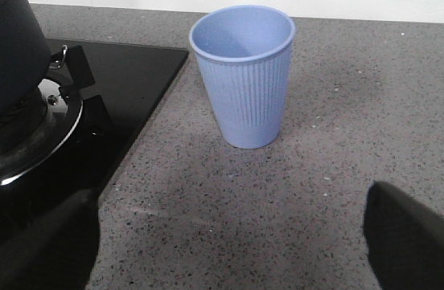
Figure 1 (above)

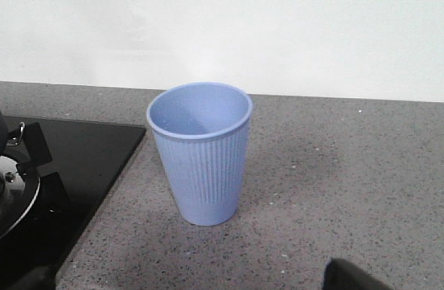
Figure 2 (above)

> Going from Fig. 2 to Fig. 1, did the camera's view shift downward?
Yes.
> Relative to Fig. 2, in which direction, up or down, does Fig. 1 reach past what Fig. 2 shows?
Down.
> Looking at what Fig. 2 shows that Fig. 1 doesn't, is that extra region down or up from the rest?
Up.
